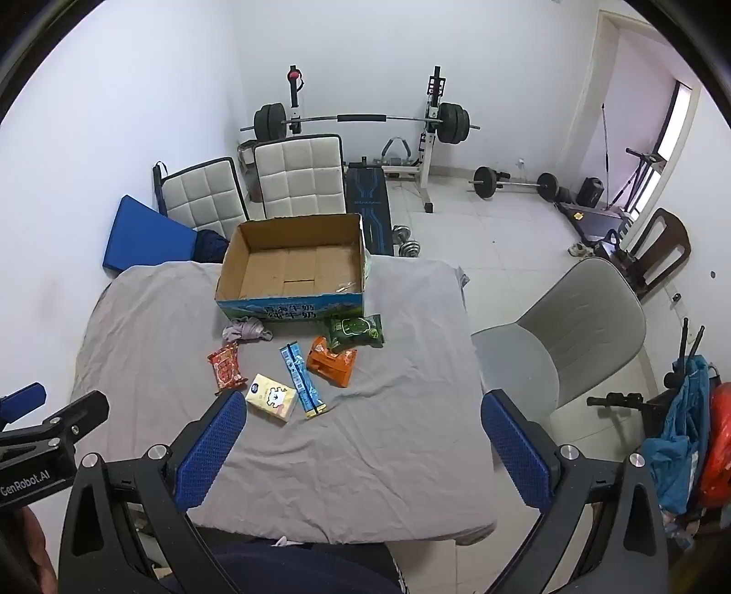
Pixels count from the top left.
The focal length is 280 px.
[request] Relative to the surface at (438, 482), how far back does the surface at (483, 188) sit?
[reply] 159.4 cm
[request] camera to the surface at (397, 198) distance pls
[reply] 206.2 cm
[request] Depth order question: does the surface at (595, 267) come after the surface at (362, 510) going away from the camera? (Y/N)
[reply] Y
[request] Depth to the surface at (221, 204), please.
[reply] 106.9 cm
